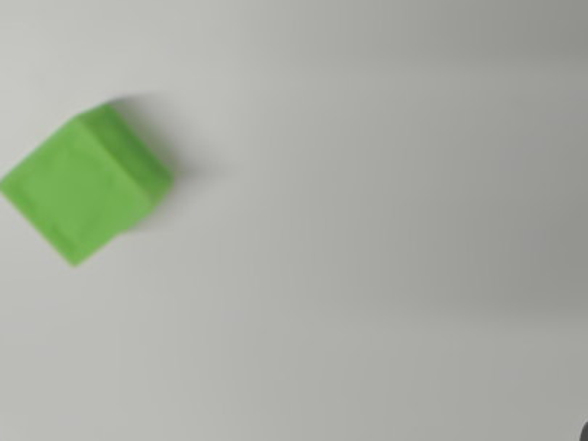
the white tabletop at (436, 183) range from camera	40.2 cm
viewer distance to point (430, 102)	39.1 cm
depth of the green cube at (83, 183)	35.6 cm
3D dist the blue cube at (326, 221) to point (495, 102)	not in this picture
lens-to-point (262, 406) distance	44.1 cm
